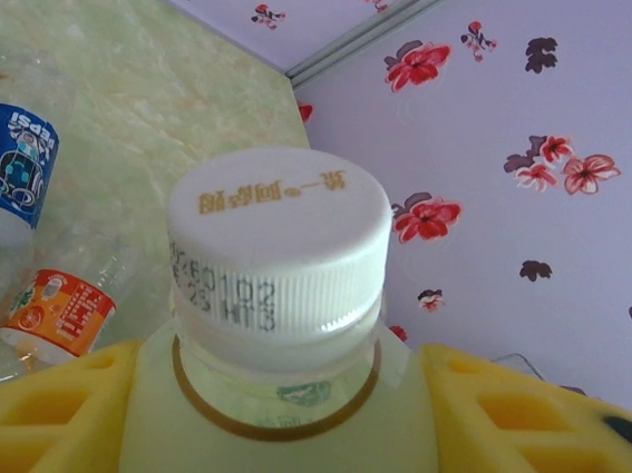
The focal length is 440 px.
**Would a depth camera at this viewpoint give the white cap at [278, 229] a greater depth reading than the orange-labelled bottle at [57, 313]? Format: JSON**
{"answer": "no"}

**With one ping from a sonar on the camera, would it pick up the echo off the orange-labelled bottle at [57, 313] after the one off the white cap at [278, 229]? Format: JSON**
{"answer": "yes"}

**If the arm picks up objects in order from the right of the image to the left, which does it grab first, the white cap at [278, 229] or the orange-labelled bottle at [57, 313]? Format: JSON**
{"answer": "the white cap"}

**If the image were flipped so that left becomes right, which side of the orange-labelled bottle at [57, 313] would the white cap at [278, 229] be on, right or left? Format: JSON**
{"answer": "left"}

